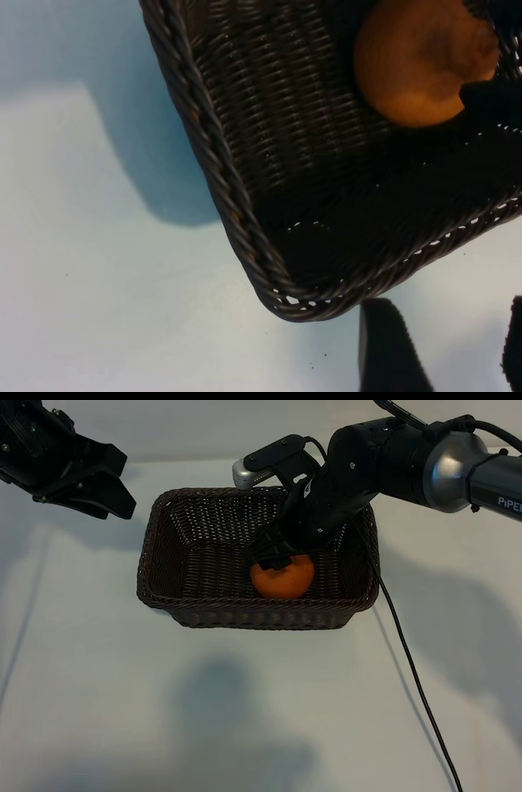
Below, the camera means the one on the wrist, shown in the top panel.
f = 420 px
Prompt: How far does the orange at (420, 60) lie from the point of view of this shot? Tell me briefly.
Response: Close to 19.0 cm.

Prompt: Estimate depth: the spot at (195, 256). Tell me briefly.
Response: About 20.7 cm from the camera.

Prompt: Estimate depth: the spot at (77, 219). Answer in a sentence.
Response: The depth is 18.3 cm.

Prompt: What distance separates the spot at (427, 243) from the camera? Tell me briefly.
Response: 18.0 cm from the camera.

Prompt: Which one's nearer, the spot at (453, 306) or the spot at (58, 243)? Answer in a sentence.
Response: The spot at (58, 243) is nearer.

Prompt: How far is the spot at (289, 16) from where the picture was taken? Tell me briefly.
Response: Approximately 20.3 cm.

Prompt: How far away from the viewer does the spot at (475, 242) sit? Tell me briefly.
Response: About 27.2 cm from the camera.

